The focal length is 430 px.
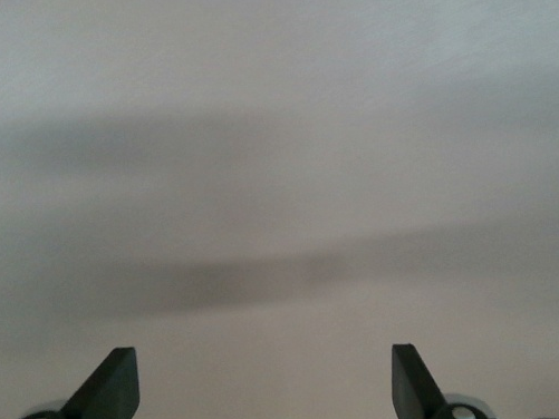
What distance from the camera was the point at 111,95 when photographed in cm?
23.9

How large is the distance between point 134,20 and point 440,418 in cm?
22.8

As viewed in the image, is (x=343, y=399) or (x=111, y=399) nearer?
(x=111, y=399)

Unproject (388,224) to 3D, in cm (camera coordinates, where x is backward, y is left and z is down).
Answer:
(-25.9, -6.6, 0.9)

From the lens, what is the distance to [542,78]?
9.15 inches

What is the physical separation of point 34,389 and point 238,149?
0.214 metres

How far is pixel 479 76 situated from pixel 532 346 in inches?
7.17

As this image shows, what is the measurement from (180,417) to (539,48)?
0.321 metres

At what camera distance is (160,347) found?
0.936 ft

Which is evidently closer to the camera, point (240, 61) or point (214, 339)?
point (240, 61)

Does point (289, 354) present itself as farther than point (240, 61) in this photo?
Yes

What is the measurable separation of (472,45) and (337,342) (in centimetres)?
19.7

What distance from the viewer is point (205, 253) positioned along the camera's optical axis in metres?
0.266

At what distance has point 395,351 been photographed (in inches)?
5.65

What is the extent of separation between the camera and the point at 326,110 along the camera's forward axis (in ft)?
0.787

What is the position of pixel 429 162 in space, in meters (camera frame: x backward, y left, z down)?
(-0.247, -0.087, -0.028)

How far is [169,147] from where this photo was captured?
24.7 centimetres

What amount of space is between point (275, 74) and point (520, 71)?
13.7 centimetres

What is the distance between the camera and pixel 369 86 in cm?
23.6

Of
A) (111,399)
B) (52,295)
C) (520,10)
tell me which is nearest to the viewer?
(111,399)

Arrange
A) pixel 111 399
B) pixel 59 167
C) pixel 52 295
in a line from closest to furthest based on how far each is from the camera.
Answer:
pixel 111 399
pixel 59 167
pixel 52 295

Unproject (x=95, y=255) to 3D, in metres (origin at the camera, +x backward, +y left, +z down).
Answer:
(-0.267, 0.112, 0.028)

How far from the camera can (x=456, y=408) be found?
10.7 centimetres
